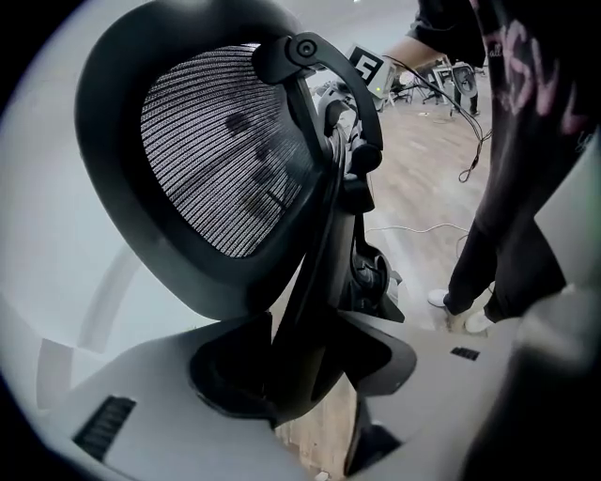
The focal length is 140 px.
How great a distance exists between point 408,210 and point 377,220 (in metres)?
0.295

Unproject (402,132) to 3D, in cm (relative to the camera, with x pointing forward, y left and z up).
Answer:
(169.6, -166.0, 177.3)

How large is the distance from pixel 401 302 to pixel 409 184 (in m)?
1.156

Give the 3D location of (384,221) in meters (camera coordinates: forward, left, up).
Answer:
(1.185, -0.763, 0.178)

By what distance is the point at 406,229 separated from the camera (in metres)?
1.006

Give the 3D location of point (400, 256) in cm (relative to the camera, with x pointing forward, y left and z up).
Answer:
(93.8, -74.6, -11.6)

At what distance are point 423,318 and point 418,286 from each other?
8.42 inches

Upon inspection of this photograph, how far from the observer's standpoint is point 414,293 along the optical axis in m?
0.744

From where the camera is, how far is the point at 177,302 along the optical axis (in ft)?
2.804

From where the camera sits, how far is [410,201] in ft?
3.602

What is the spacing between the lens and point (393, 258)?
96.3cm

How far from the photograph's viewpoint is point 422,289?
0.723 m

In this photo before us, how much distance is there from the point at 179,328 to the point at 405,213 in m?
2.080

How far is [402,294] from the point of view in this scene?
31.24 inches

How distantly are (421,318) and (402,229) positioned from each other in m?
0.690

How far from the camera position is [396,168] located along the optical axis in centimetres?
140.9

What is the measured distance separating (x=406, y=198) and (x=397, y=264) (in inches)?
26.89

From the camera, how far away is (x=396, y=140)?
5.535 feet
